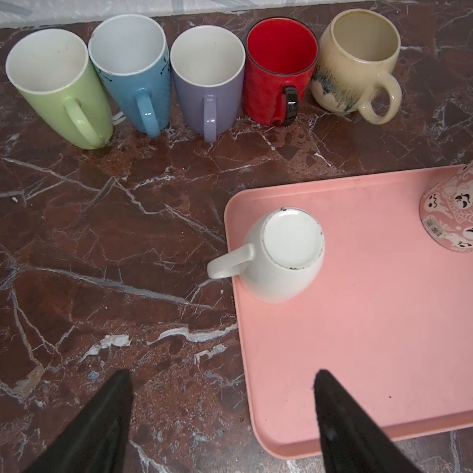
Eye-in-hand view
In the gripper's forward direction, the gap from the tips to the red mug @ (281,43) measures 0.348m.
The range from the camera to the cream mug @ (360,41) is 0.352m.
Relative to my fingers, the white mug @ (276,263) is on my right.
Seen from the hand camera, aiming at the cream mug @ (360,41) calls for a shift up.
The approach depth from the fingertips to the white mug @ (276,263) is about 0.117m.
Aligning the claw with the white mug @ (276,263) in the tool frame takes 0.040m to the right and 0.026m down.
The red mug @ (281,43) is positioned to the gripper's right.
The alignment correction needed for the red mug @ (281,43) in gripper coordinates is 0.072m to the right and 0.140m up.
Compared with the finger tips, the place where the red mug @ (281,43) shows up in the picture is higher.
